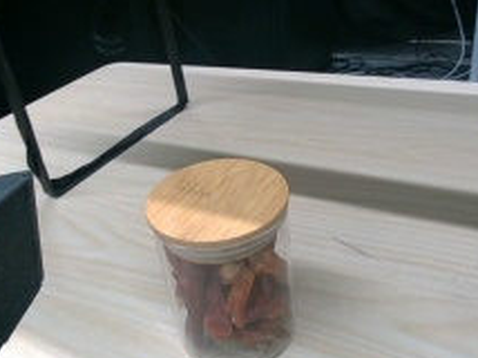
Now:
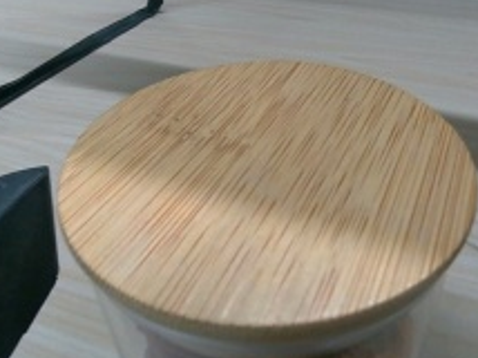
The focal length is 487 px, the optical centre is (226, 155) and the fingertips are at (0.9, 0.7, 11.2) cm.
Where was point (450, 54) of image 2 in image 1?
[379, 135]
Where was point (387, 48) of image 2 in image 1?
[339, 131]
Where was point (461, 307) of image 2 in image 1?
[344, 280]
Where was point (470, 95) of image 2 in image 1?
[384, 162]
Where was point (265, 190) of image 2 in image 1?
[215, 207]
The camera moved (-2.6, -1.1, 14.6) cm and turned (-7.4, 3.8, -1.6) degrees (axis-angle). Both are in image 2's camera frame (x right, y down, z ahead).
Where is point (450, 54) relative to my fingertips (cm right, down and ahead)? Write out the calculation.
Match in image 1: (379, 135)
Lens distortion: small
Corrected for the turn = (379, 135) rotated by (7.4, -3.8, 1.6) degrees = (347, 76)
Disparity in x = 347 - 450 = -103 px
Pixels from centre = 347 - 226 = 121 px
Depth = (focal length × move right - pixels from centre × move ahead) / disparity = (487 × (-2.6) - 121 × 14.6) / (-103) = (-1266.2 - 1766.6) / (-103) = -3032.8 / (-103) = 29.4 cm
Right of the camera = (x - centre x) × depth / focal length = (450 - 226) × 29.4 / 487 = 13.5 cm
Down from the camera = (y - centre y) × depth / focal length = (54 - 155) × 29.4 / 487 = -6.1 cm
From the fingertips = (right, down, depth) - fingertips = (13.5, -6.1, 29.4) - (0.9, 0.7, 11.2) = (12.6, -6.8, 18.2) cm
Would closing now pinch that exact spot? no
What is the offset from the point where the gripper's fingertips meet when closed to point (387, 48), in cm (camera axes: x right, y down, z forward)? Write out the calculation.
Match in image 1: (339, 131)
Lens distortion: small
Corrected for the turn = (339, 131) rotated by (7.4, -3.8, 1.6) degrees = (308, 71)
Disparity in x = 308 - 387 = -79 px
Pixels from centre = 308 - 226 = 82 px
Depth = (focal length × move right - pixels from centre × move ahead) / disparity = (487 × (-2.6) - 82 × 14.6) / (-79) = (-1266.2 - 1197.2) / (-79) = -2463.4 / (-79) = 31.2 cm
Right of the camera = (x - centre x) × depth / focal length = (387 - 226) × 31.2 / 487 = 10.3 cm
Down from the camera = (y - centre y) × depth / focal length = (48 - 155) × 31.2 / 487 = -6.9 cm
From the fingertips = (right, down, depth) - fingertips = (10.3, -6.9, 31.2) - (0.9, 0.7, 11.2) = (9.4, -7.6, 20.0) cm
Would closing now pinch that exact spot? no
